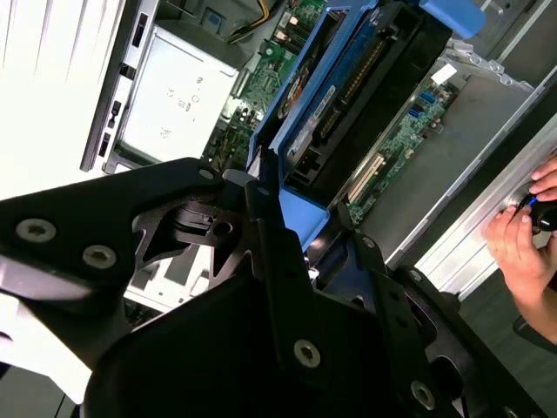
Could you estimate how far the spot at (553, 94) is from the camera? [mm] about 291 mm
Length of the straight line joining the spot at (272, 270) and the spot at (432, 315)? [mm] about 59 mm
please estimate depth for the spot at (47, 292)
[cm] about 6 cm
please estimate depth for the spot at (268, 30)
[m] about 0.42 m
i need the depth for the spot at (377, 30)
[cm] about 12 cm
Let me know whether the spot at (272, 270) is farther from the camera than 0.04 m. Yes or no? yes
